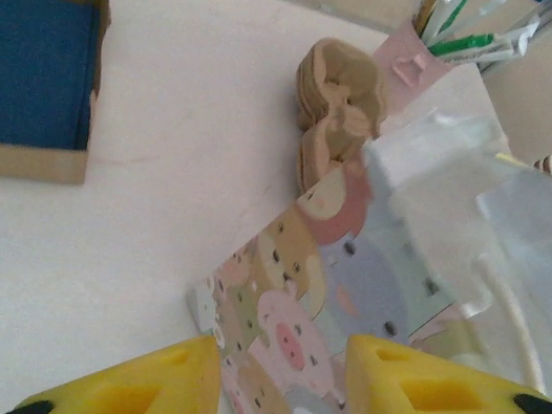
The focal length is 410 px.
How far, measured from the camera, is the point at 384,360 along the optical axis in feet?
0.258

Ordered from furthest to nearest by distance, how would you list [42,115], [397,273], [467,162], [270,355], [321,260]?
[42,115] → [270,355] → [467,162] → [321,260] → [397,273]

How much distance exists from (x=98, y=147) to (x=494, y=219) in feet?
1.085

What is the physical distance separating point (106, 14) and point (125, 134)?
0.114m

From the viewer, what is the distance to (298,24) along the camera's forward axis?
1.937 feet

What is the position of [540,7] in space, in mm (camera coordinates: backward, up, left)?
(-737, 361, -480)

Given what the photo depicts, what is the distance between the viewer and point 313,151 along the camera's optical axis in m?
0.412

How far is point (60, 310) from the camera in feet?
1.040

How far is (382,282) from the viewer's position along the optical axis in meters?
0.163

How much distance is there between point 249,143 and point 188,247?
0.146m

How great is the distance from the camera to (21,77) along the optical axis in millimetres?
364

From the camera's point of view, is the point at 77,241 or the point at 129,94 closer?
the point at 77,241

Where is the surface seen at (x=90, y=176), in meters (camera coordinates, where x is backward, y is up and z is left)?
(-0.367, 0.027, 0.166)

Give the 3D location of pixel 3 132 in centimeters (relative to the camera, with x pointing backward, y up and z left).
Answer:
(-33.9, 6.2, 22.6)

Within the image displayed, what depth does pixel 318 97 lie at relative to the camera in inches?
17.41

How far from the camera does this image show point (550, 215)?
0.715ft

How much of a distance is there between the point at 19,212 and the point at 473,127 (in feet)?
1.092

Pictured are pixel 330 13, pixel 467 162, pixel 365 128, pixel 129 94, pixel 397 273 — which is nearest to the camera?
pixel 397 273

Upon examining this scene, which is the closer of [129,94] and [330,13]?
[129,94]

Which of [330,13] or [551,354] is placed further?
[330,13]

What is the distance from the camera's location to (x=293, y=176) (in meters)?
0.477

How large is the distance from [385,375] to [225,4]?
0.556 meters

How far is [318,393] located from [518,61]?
2.737ft
